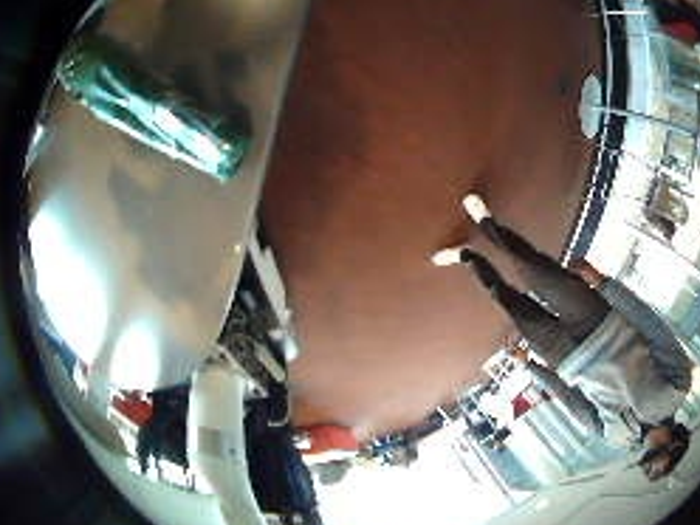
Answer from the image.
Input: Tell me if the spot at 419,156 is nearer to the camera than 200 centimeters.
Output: yes
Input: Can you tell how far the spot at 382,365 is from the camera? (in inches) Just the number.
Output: 68.3
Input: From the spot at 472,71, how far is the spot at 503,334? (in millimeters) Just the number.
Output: 2910
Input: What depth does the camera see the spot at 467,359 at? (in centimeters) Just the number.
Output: 229.5
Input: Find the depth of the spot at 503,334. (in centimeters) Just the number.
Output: 227.6
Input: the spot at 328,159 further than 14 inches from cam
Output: yes
